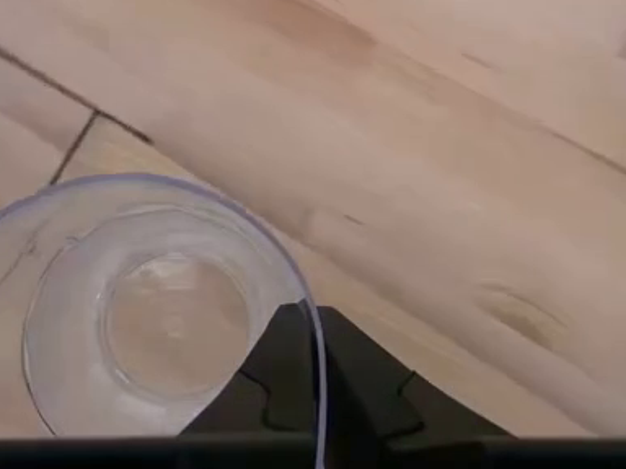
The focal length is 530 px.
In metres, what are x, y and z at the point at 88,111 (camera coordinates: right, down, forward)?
(-0.131, -0.072, 0.299)

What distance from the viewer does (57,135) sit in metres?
0.300

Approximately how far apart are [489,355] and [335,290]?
0.263 ft

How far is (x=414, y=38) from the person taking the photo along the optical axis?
0.279 m

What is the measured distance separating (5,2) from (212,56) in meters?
0.144

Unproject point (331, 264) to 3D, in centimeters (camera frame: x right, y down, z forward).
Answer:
(0.9, 1.5, 27.3)

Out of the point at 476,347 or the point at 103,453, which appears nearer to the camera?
the point at 103,453

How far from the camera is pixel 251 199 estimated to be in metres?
0.282

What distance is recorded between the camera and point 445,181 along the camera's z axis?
0.270m

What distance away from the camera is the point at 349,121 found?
27.9 cm

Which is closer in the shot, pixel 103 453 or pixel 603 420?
pixel 103 453

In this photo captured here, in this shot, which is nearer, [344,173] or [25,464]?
[25,464]

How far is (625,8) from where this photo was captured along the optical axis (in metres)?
0.269

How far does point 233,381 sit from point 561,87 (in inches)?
9.98

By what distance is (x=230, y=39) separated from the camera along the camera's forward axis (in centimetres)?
29.2

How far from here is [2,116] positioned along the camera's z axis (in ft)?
1.007

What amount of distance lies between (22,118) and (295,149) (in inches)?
6.64

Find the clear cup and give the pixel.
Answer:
(103, 318)
